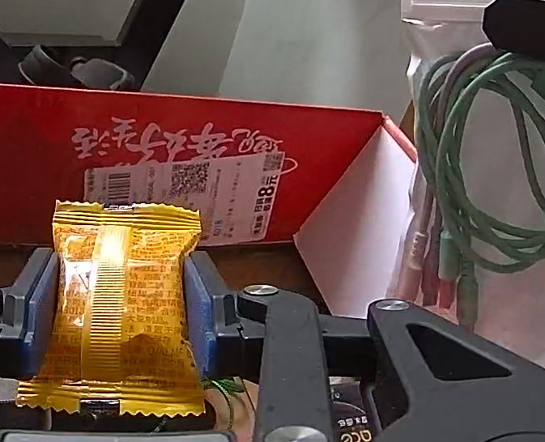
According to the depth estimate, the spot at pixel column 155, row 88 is 122 cm from the camera.
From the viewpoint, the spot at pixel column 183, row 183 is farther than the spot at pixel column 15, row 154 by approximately 6 cm.
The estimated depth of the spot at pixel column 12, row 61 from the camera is 71 cm.
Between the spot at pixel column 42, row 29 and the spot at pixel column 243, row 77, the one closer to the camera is the spot at pixel column 42, row 29.
